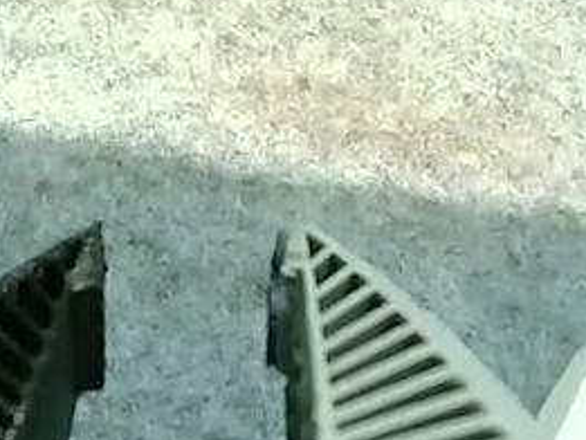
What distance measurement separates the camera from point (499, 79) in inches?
9.16

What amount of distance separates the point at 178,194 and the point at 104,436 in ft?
0.165

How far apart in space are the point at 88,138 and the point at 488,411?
129 millimetres

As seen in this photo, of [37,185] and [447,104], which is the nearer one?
[37,185]

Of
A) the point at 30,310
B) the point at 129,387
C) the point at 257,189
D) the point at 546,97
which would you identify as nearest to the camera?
the point at 30,310

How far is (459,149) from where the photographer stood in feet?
0.727

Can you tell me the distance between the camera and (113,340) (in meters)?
0.187

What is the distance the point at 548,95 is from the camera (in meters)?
0.233

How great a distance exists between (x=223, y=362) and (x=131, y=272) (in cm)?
2.4

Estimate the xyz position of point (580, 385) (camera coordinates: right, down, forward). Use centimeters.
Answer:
(4.7, 2.7, 18.1)

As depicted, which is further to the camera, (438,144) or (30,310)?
(438,144)

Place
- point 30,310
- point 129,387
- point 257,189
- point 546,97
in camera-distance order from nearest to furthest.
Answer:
1. point 30,310
2. point 129,387
3. point 257,189
4. point 546,97

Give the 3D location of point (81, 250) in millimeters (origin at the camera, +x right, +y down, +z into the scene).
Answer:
(-26, 4, 124)

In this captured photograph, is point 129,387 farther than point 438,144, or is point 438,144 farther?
point 438,144

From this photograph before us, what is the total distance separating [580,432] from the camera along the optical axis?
17.4 centimetres

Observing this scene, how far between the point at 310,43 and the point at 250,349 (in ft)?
0.244

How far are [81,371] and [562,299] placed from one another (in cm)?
11.6

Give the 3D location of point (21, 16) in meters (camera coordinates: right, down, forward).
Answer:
(-0.060, -0.045, 0.217)

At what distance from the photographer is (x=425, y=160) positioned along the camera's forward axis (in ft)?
0.716

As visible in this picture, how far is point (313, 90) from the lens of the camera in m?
0.222

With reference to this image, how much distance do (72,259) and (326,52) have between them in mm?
118

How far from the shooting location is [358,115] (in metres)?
0.221

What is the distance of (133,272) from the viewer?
7.62 inches
